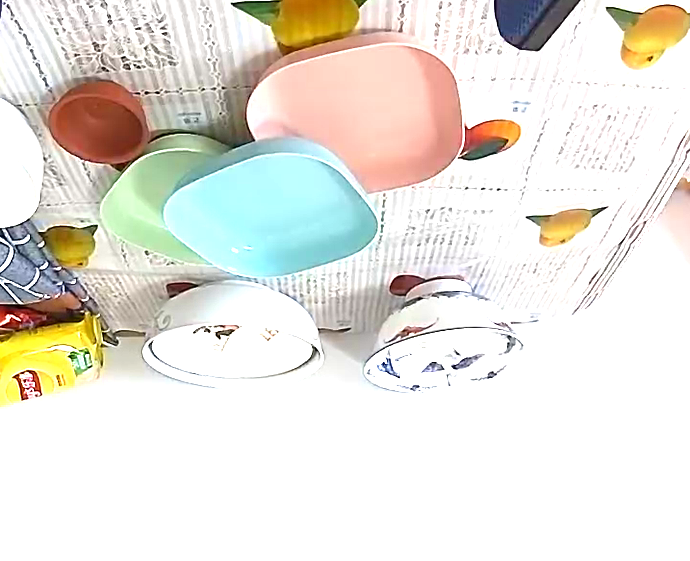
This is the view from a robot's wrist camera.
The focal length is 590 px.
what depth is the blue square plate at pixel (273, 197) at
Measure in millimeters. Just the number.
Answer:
438
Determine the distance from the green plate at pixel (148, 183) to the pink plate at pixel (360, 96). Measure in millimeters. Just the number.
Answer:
189
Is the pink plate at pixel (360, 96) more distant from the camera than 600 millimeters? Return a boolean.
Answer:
false
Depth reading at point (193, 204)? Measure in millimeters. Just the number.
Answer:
420
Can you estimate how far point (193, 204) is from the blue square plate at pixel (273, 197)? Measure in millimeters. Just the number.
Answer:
60
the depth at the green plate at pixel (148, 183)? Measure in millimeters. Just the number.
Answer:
460
